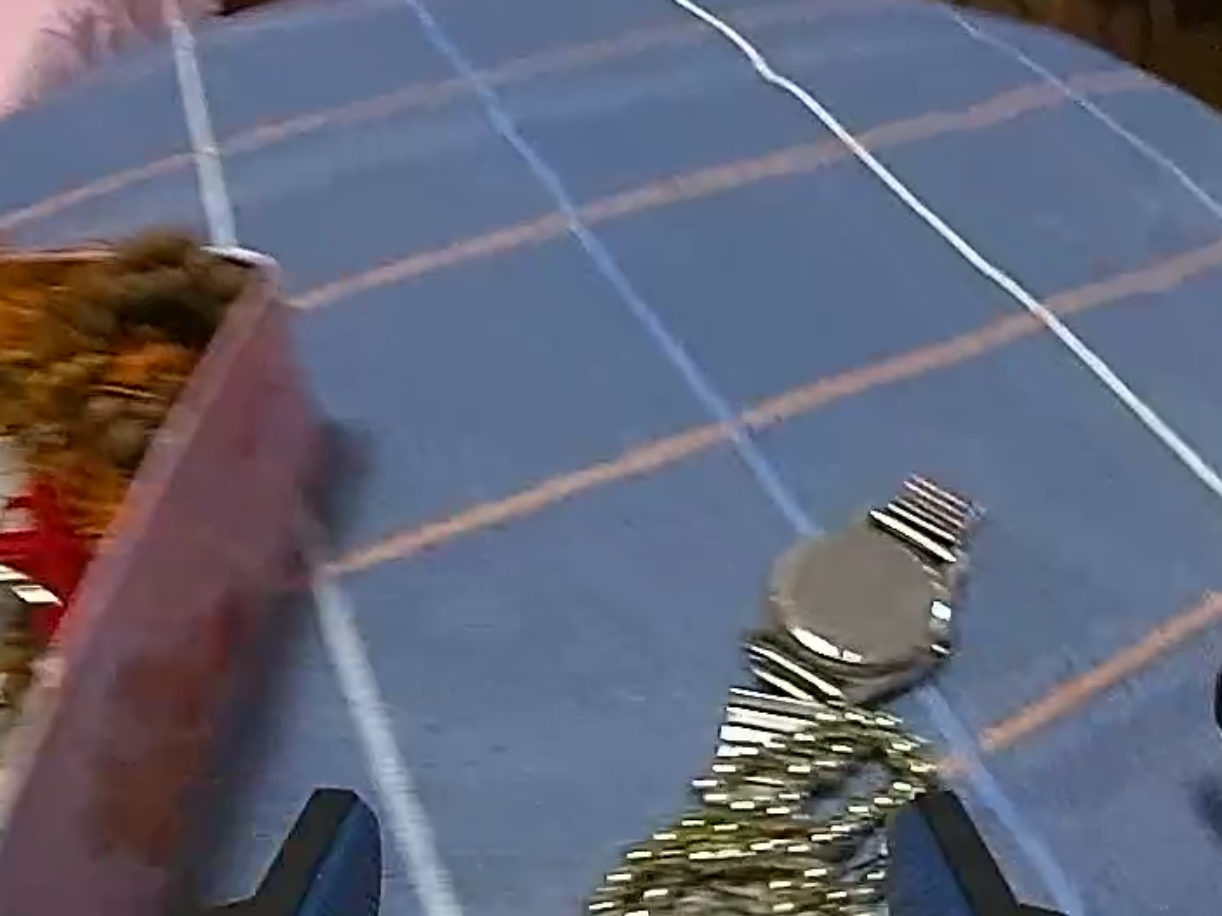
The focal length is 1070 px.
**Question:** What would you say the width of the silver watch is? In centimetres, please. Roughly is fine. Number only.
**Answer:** 3

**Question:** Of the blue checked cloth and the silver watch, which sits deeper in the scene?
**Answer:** blue checked cloth

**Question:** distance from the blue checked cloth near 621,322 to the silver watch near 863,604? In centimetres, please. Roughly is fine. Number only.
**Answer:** 10

